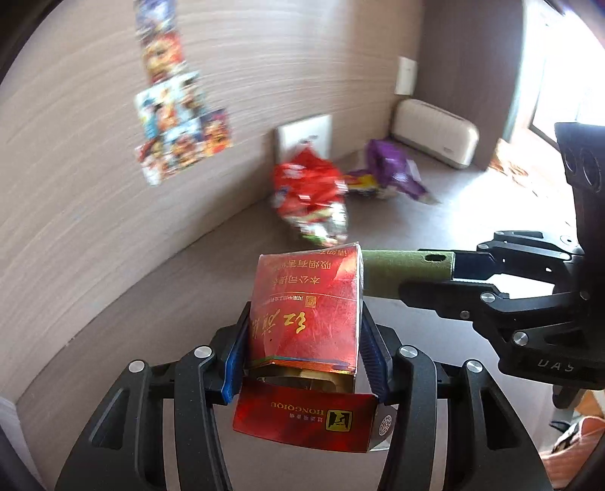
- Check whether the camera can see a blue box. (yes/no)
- No.
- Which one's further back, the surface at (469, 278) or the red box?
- The surface at (469, 278).
